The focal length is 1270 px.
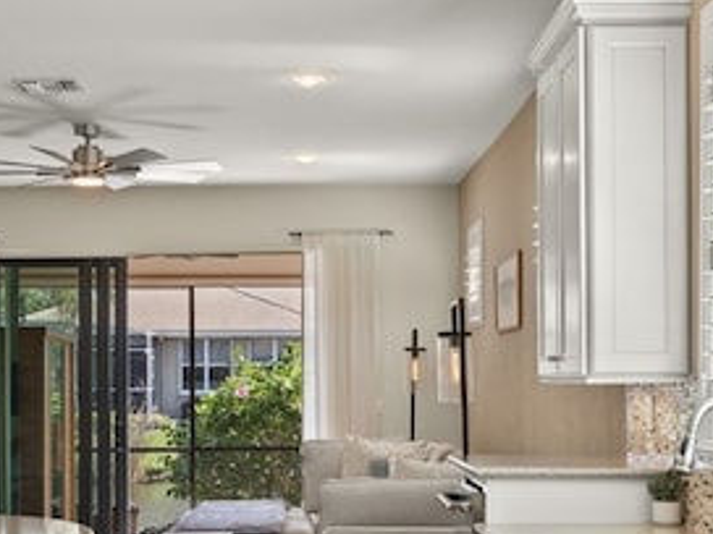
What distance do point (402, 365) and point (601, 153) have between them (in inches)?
208

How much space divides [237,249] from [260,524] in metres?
2.39

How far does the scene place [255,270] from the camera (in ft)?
33.1

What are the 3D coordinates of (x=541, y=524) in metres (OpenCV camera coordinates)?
(0.56, 0.78, 3.79)

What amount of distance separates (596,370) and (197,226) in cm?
555

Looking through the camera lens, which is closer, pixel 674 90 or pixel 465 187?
pixel 674 90

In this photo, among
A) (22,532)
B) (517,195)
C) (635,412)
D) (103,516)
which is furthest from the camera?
(103,516)

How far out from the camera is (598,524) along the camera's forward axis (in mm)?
3780

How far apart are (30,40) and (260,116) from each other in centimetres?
165

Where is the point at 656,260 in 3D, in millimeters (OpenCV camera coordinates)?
(848, -16, 3617)

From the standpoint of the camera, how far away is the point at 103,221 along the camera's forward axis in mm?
8750

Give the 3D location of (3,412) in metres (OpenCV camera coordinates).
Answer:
(-2.44, 1.00, 8.63)

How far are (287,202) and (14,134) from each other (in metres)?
2.37

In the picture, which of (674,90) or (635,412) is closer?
(674,90)

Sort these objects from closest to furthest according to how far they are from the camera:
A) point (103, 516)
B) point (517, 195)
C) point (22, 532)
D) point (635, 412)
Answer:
point (22, 532), point (635, 412), point (517, 195), point (103, 516)

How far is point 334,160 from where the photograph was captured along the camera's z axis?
7.91 metres

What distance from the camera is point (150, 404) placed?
1090 cm

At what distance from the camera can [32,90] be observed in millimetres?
5951

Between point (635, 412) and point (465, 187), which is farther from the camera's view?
point (465, 187)

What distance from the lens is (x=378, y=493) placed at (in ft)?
17.4

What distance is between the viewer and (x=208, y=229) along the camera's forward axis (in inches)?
347

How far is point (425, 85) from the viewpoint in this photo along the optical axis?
19.4 feet

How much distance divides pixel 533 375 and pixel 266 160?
2.58m
